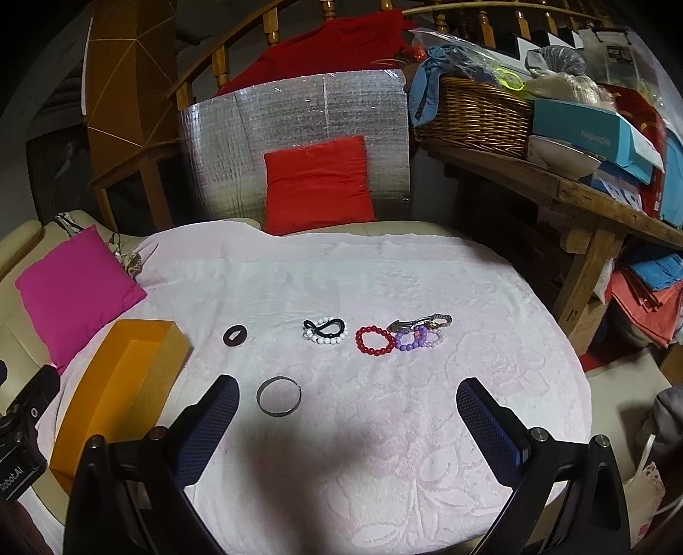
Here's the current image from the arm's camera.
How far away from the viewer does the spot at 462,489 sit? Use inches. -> 8.3 in.
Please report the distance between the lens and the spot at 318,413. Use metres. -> 0.302 m.
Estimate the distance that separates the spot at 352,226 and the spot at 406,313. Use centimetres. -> 48.8 cm.
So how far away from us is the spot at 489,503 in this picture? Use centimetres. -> 19.1 cm.
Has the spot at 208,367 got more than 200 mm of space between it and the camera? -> Yes.
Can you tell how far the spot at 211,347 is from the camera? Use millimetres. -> 407 mm.
